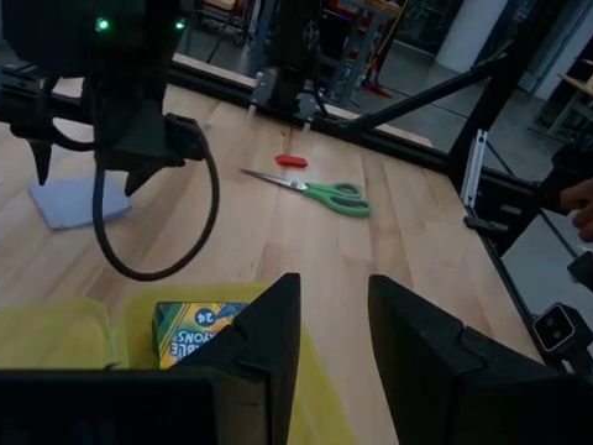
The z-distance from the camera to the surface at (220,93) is 0.747 m.
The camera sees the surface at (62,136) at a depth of 0.335 m.
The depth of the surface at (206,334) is 0.293 m.
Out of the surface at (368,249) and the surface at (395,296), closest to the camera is the surface at (395,296).
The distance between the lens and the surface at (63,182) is 0.429 m.
